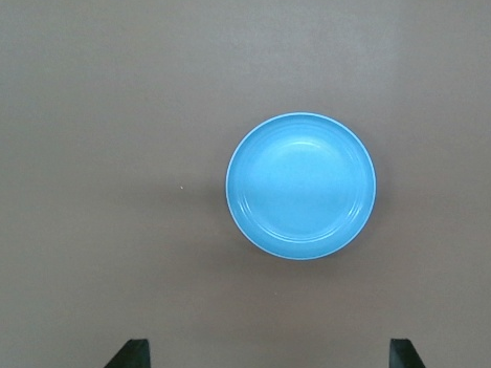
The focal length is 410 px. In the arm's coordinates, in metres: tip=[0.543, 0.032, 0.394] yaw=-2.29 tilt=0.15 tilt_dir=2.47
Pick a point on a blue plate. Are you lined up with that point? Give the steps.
Blue plate: pixel (300, 181)
Spot straight below the gripper: (286, 171)
Gap right in the image: about 0.020 m
Gap up in the image: about -0.015 m
Image right, in the arm's axes = (cos(yaw), sin(yaw)) = (cos(-2.29), sin(-2.29)) = (-0.659, -0.752)
Image up, in the arm's axes = (-sin(yaw), cos(yaw)) = (0.752, -0.659)
Move = gap right * image right + gap up * image up = 0.020 * (-0.659, -0.752) + (-0.015) * (0.752, -0.659) = (-0.024, -0.005) m
Target = tip + move = (0.543, 0.032) + (-0.024, -0.005) = (0.519, 0.027) m
Distance to move = sqrt((-0.024)^2 + (-0.005)^2) = 0.025 m
Lined up (within 0.02 m)? 0.025 >= 0.02, so no
